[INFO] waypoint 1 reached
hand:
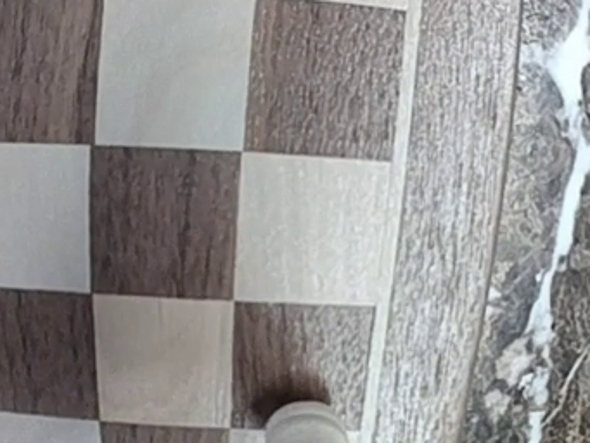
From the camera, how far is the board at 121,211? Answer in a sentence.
The board at 121,211 sits 0.115 meters from the camera.
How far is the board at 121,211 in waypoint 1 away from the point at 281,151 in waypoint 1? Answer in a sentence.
The 3D distance between the board at 121,211 in waypoint 1 and the point at 281,151 in waypoint 1 comes to 0.034 meters.
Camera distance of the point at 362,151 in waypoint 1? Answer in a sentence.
Relative to the camera, the point at 362,151 in waypoint 1 sits at a depth of 0.116 meters.
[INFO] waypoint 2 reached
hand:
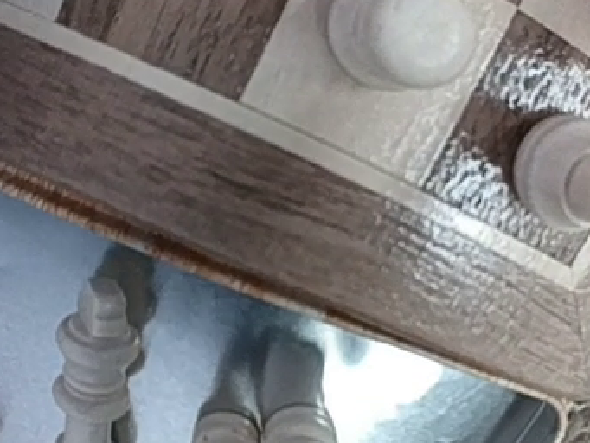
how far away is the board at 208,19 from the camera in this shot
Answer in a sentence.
The board at 208,19 has a depth from the camera of 0.078 meters.
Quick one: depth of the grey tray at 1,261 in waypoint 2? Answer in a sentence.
Measured from the camera, the grey tray at 1,261 in waypoint 2 is 0.115 meters away.
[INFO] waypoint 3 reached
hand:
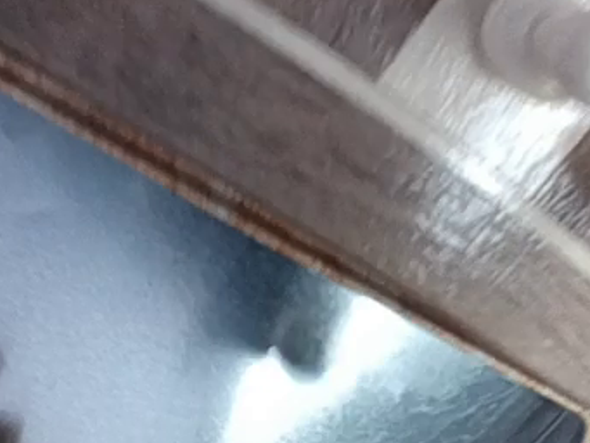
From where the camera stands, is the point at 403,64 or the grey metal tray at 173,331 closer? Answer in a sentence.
Looking at the point at 403,64 and the grey metal tray at 173,331, the camera sits closer to the point at 403,64.
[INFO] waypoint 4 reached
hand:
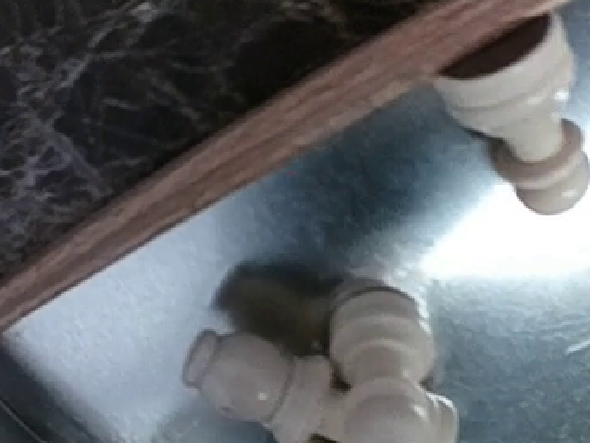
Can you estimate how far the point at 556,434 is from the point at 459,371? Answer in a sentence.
Going straight from the point at 459,371 to the point at 556,434 covers 0.027 meters.
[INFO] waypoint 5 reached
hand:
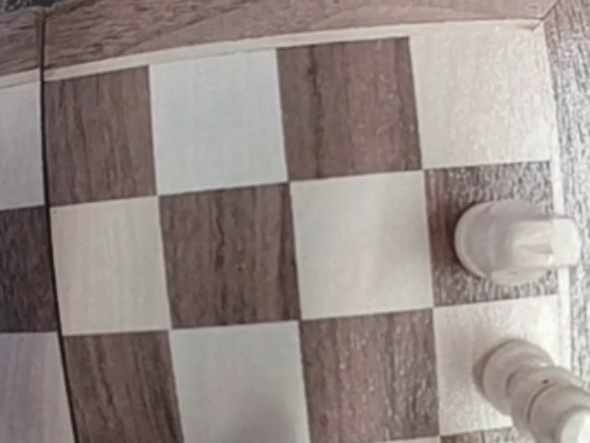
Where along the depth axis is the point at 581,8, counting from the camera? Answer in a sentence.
The distance between the lens and the point at 581,8 is 0.125 meters.
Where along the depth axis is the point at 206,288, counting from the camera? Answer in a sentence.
Seen from the camera, the point at 206,288 lies at a depth of 0.132 meters.
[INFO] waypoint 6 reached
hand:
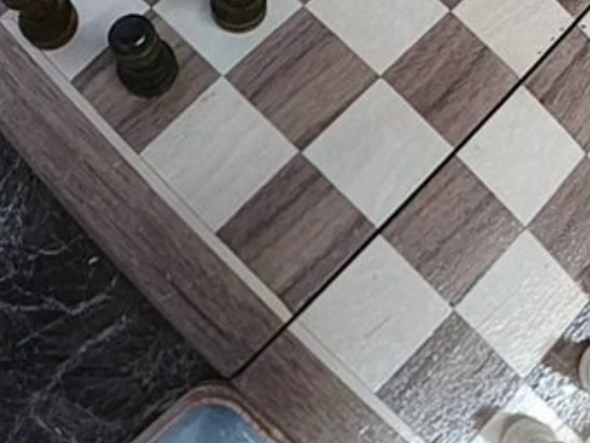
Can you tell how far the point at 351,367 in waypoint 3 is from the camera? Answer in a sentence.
The z-distance from the camera to the point at 351,367 in waypoint 3 is 0.122 meters.
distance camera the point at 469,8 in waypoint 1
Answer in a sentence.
Relative to the camera, the point at 469,8 in waypoint 1 sits at a depth of 0.112 meters.
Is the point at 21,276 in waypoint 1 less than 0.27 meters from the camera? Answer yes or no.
Yes.
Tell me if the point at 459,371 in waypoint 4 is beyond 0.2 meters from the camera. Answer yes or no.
No.
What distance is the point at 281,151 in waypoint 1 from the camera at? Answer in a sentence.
Measured from the camera, the point at 281,151 in waypoint 1 is 0.115 meters away.
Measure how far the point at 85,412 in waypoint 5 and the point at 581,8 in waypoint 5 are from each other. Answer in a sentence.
Measured in 3D, the distance from the point at 85,412 in waypoint 5 to the point at 581,8 in waypoint 5 is 0.155 meters.
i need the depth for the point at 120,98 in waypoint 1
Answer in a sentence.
The z-distance from the camera to the point at 120,98 in waypoint 1 is 0.110 meters.
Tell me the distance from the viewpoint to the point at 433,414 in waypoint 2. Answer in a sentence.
The z-distance from the camera to the point at 433,414 in waypoint 2 is 0.127 meters.
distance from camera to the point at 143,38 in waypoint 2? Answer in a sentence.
The point at 143,38 in waypoint 2 is at a depth of 0.079 meters.
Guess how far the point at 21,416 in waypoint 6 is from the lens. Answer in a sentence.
From the lens, the point at 21,416 in waypoint 6 is about 0.168 meters away.
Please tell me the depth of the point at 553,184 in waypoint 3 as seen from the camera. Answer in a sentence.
The z-distance from the camera to the point at 553,184 in waypoint 3 is 0.082 meters.
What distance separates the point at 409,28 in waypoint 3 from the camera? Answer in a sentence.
The estimated depth of the point at 409,28 in waypoint 3 from the camera is 0.074 meters.
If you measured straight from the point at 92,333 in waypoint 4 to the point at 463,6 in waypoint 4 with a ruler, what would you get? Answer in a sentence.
The point at 92,333 in waypoint 4 and the point at 463,6 in waypoint 4 sit about 0.078 meters from each other.
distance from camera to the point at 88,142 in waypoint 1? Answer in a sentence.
The estimated depth of the point at 88,142 in waypoint 1 from the camera is 0.111 meters.
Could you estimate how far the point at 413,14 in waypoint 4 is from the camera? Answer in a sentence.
The range from the camera to the point at 413,14 in waypoint 4 is 0.072 meters.
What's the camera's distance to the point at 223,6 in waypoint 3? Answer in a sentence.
Along the camera's viewing axis, the point at 223,6 in waypoint 3 is 0.072 meters out.
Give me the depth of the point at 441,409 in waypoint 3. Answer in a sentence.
In camera coordinates, the point at 441,409 in waypoint 3 has a depth of 0.127 meters.
